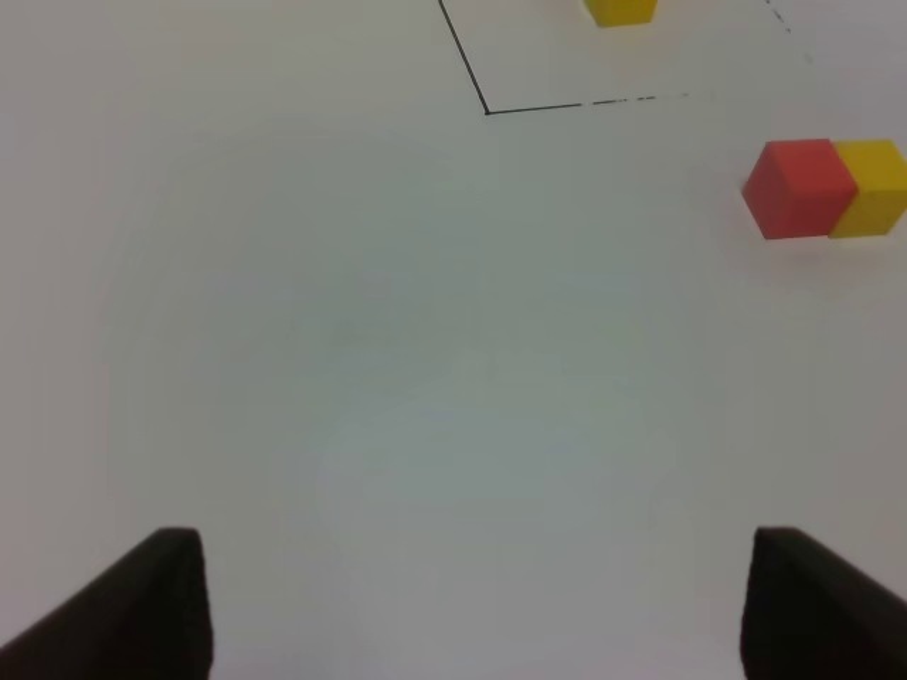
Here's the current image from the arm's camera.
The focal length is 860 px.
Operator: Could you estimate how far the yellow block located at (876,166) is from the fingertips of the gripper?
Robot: 16.5 in
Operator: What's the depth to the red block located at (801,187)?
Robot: 17.8 in
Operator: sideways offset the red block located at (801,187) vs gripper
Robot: 7.0 in right
